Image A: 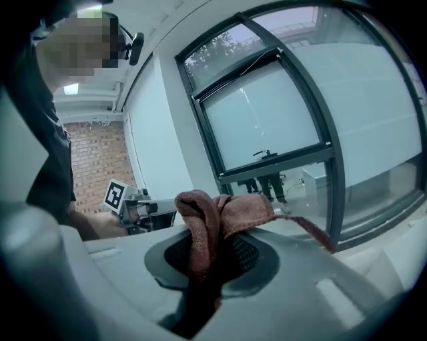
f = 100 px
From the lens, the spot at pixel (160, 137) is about 0.772 meters away.
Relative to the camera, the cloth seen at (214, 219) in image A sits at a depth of 0.079 meters.
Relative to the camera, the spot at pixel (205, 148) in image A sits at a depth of 0.891 meters.
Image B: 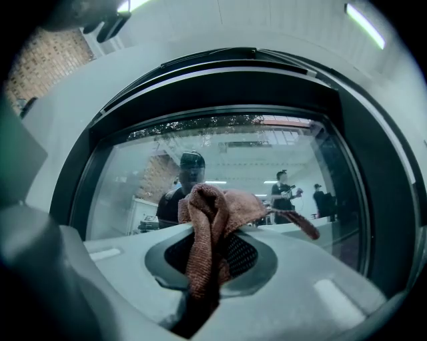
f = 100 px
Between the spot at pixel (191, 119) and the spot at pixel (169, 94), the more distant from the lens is the spot at pixel (191, 119).
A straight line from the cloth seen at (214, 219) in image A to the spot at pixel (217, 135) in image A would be 0.904 meters long.
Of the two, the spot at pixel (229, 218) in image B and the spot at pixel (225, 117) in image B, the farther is the spot at pixel (225, 117) in image B.
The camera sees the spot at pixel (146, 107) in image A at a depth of 0.820 meters.
